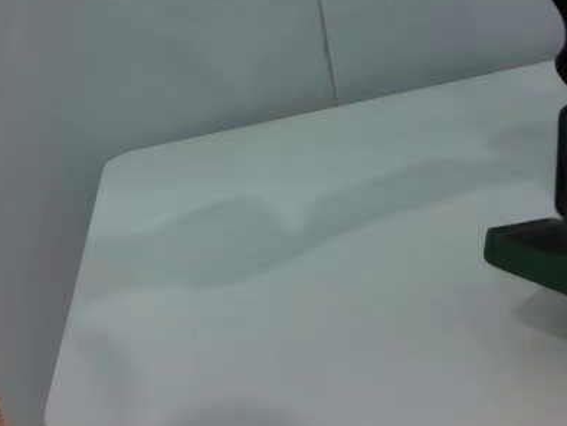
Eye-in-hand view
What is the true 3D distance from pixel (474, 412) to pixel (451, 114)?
approx. 37.3 cm
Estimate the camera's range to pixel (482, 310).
approx. 47.7 cm
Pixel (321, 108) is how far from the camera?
approx. 80.2 cm
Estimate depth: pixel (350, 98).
approx. 80.5 cm
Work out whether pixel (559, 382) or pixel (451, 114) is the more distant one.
pixel (451, 114)
